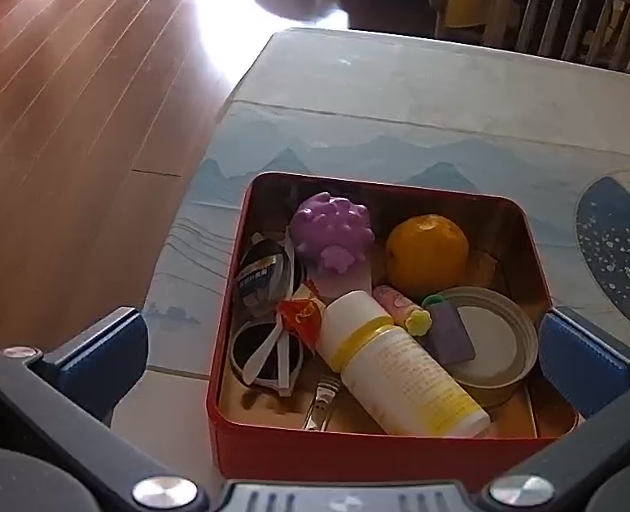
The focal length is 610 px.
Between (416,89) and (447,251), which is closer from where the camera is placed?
(447,251)

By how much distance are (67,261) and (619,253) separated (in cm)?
118.4

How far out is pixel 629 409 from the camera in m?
0.079

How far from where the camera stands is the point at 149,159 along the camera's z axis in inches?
62.68

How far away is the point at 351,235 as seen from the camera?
0.357m

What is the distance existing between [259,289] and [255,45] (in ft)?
6.252

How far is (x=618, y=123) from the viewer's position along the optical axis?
23.15 inches

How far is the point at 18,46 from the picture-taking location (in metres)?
1.935

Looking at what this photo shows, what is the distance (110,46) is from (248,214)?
188.3 cm

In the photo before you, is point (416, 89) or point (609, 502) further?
point (416, 89)

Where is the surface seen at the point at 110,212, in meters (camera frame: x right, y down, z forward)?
(-0.502, -0.098, 1.437)

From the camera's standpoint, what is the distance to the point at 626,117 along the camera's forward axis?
597 millimetres

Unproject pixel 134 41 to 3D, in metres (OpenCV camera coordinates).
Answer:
(-0.654, -0.751, 2.021)

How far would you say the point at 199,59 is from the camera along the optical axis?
1.967 m

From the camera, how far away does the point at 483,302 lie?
1.191 feet

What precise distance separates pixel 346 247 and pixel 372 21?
218.0 cm

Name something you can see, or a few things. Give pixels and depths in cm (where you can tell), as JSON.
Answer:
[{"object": "round tin lid", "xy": [494, 346], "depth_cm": 34.2}, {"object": "small purple block", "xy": [449, 331], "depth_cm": 33.4}, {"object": "wooden floor", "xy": [26, 155], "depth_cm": 154.7}, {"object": "yellow band", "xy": [360, 341]}, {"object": "purple knobbly toy", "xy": [333, 232], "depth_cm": 35.4}, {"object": "red square tray", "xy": [376, 448], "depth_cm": 26.7}]
